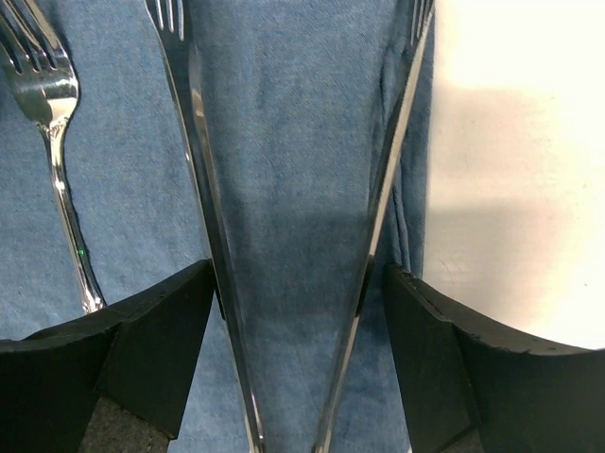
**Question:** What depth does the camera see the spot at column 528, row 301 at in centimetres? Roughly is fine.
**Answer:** 15 cm

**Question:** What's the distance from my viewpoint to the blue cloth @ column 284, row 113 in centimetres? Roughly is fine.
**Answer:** 13 cm

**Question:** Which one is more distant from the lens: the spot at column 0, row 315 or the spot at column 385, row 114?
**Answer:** The spot at column 0, row 315

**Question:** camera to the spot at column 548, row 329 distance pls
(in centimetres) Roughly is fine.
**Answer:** 15 cm

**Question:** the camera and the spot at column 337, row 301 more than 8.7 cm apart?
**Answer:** Yes

